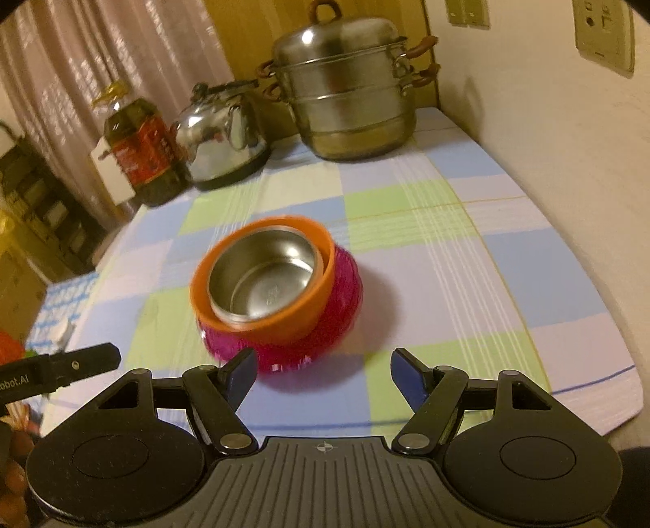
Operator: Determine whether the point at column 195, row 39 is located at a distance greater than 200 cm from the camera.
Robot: No.
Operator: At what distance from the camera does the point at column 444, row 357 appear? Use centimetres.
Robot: 27.1 cm, roughly.
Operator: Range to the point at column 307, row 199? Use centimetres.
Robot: It's roughly 52.7 cm from the lens.
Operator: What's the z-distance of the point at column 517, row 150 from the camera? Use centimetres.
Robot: Roughly 39.3 cm from the viewpoint.
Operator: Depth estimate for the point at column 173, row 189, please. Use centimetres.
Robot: The camera is 70.1 cm from the point at column 173, row 189.
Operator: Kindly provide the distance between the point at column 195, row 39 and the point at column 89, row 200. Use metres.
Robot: Looks like 1.508 m.
